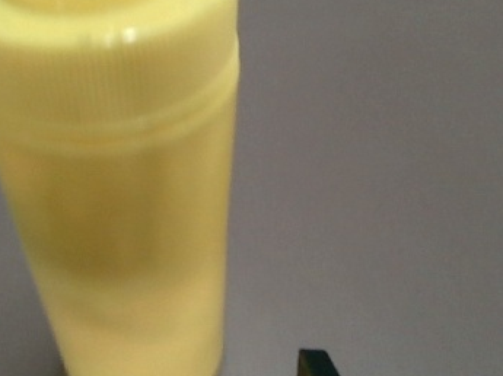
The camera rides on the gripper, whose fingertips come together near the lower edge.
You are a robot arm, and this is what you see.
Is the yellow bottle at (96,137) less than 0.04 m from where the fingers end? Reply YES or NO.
NO.
